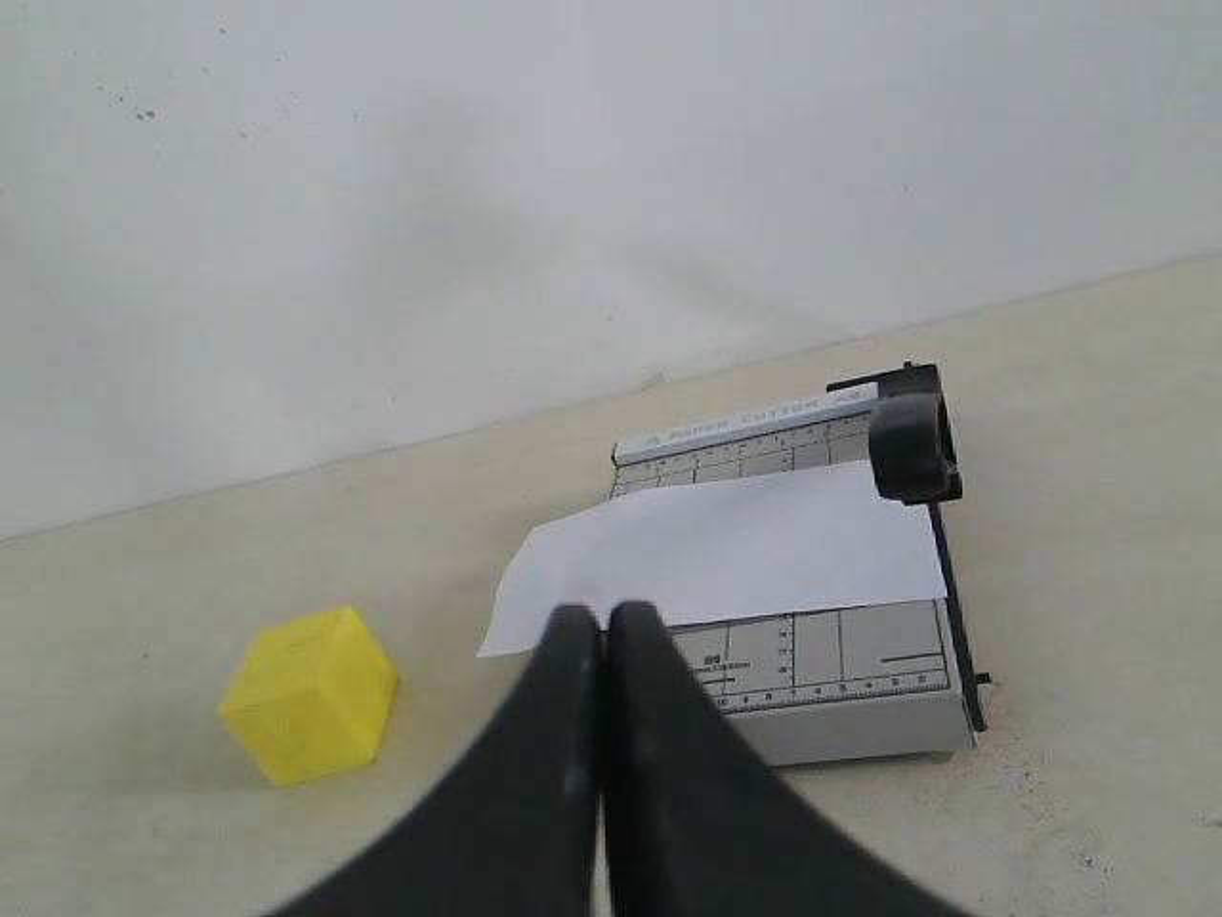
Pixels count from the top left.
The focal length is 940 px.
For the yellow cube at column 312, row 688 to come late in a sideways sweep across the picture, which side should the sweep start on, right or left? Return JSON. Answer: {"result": "right"}
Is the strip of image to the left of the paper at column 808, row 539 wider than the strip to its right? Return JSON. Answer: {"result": "yes"}
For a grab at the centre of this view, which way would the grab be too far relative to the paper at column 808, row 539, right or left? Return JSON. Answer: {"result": "left"}
